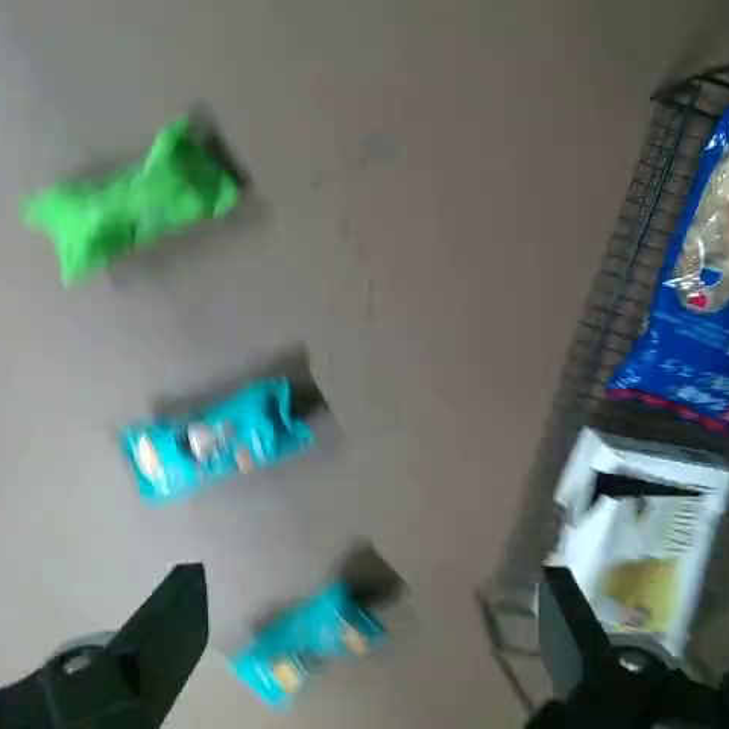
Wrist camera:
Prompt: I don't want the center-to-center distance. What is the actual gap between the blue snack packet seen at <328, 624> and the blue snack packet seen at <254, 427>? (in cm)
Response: 11 centimetres

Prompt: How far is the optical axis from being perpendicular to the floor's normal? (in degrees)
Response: 77°

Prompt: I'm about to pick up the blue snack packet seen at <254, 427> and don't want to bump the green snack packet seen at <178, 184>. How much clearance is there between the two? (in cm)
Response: 10 centimetres

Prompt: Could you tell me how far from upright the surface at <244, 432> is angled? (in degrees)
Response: 84°

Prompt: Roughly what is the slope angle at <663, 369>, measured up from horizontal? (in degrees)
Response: 17°

